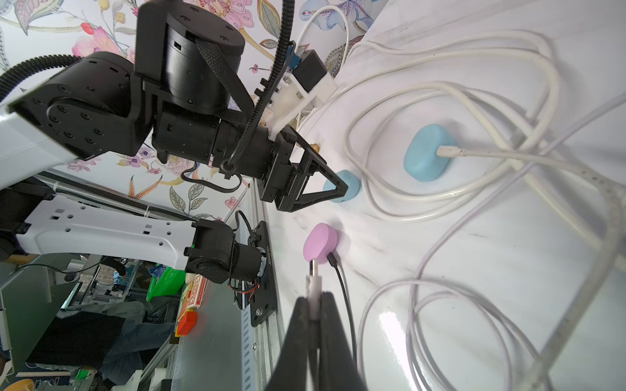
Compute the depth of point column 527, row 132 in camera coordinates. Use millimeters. about 188 millimeters
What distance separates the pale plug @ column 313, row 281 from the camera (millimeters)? about 90 millimeters
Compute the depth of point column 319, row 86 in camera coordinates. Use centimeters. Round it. about 21 centimeters
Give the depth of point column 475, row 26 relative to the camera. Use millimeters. about 274 millimeters
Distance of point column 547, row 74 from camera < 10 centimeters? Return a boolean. false
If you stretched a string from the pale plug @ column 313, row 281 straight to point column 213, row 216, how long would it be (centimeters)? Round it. about 75 centimeters
